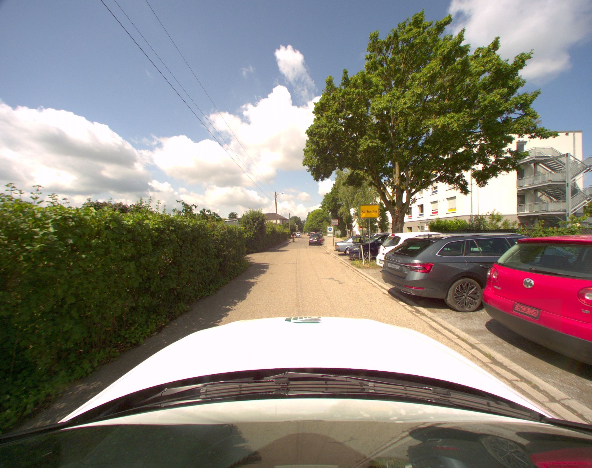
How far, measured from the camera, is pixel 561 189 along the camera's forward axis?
955 inches

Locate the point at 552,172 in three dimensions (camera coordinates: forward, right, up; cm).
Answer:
(2424, 2759, 648)

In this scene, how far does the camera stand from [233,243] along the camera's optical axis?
313 inches

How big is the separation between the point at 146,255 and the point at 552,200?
36758 millimetres

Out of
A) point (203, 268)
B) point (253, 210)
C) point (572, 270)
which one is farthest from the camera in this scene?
point (253, 210)

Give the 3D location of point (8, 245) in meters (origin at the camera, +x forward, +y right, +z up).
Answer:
(1.91, -2.51, -0.10)

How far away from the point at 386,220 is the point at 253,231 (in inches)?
617

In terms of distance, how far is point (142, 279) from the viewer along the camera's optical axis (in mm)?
3461

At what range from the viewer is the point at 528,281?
2.60 m

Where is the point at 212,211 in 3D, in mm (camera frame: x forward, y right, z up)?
(12675, -5000, 1208)

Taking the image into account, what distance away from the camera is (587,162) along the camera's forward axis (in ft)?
69.1

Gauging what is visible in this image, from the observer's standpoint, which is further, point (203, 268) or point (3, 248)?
point (203, 268)

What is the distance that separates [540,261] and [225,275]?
7.34 m

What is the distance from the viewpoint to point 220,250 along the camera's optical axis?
706 cm

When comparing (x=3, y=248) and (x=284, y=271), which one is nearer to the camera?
(x=3, y=248)

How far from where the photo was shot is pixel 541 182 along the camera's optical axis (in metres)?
21.9

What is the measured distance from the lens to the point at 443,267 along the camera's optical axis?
428 centimetres

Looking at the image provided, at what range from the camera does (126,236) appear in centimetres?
314

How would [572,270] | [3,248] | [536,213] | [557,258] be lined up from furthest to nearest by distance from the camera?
[536,213] > [557,258] > [572,270] > [3,248]

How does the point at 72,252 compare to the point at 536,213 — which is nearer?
the point at 72,252

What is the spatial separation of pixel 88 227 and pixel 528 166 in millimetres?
35800

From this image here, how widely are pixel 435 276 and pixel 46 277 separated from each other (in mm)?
5600

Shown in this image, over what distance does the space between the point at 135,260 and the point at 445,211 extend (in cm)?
3196
